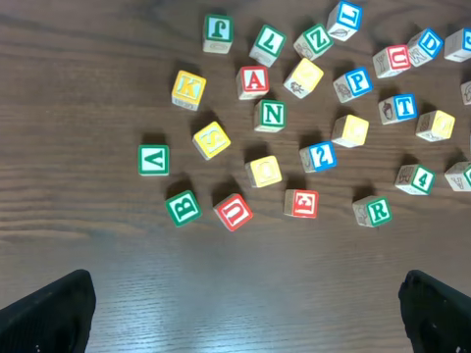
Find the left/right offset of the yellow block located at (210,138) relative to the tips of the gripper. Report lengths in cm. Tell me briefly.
Best guess: 3.6 centimetres left.
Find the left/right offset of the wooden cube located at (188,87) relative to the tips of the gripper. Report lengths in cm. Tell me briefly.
Best guess: 5.9 centimetres left.
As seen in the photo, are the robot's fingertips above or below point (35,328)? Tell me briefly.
In the photo, the robot's fingertips are above point (35,328).
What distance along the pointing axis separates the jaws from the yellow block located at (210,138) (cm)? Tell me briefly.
Around 25.3 centimetres forward.
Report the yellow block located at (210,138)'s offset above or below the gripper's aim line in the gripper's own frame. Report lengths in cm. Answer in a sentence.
The gripper should go 4.1 centimetres down.
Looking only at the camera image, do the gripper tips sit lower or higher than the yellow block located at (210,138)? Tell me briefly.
The gripper tips are lower in the camera image.
